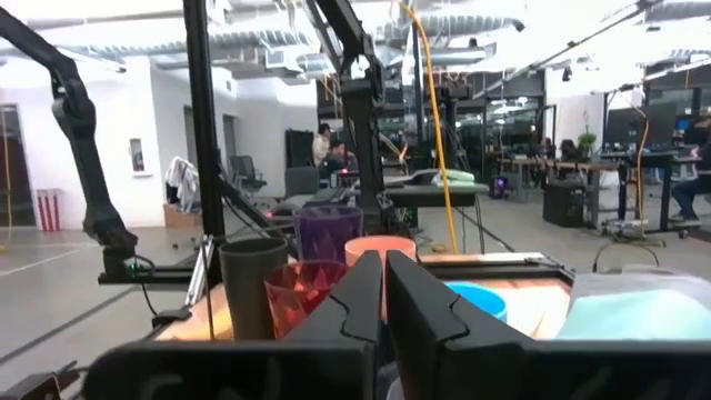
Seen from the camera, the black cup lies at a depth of 38.5 cm.
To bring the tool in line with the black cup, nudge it left.
